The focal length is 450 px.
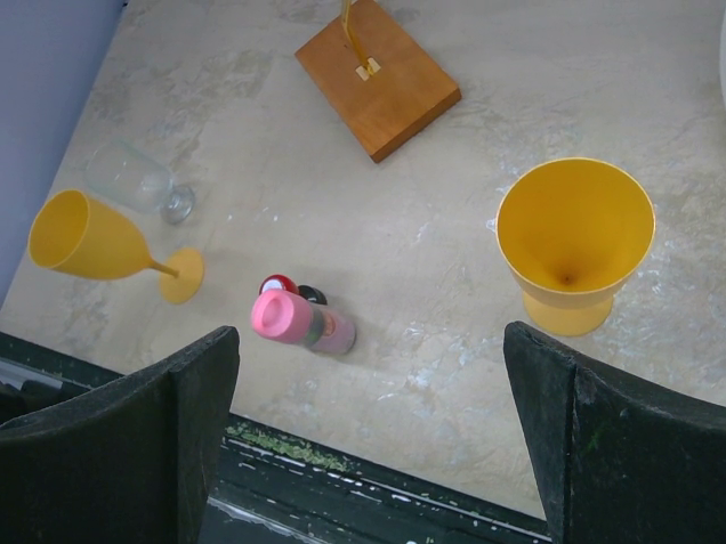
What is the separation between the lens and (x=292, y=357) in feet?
1.596

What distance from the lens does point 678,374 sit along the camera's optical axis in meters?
0.344

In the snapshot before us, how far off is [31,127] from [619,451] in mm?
972

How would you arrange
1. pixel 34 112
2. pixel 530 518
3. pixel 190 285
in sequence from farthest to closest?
pixel 34 112, pixel 190 285, pixel 530 518

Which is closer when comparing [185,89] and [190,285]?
[190,285]

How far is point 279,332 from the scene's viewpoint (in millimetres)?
355

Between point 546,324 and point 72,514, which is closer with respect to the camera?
point 72,514

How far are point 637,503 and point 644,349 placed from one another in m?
0.341

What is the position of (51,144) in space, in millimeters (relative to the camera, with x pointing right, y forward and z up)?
(-557, 806, 229)

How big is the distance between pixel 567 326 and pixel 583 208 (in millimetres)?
138

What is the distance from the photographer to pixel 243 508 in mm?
454

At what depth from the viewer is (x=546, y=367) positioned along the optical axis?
11.1 centimetres

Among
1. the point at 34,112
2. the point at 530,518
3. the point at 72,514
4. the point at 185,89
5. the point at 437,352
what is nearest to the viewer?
the point at 72,514

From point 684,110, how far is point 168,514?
492mm

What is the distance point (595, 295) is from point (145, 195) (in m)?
0.523

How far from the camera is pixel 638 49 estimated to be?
1.412 feet

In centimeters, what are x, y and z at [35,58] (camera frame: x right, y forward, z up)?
(-56.0, 77.5, 36.6)

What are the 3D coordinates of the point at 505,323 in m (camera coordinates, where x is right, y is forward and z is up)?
(0.130, 0.408, -0.047)

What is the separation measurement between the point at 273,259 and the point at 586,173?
364 millimetres

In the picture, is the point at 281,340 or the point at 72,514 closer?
the point at 72,514

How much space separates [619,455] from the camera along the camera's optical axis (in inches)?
3.09

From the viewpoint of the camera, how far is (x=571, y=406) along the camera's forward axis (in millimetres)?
97

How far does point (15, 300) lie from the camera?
71.9cm
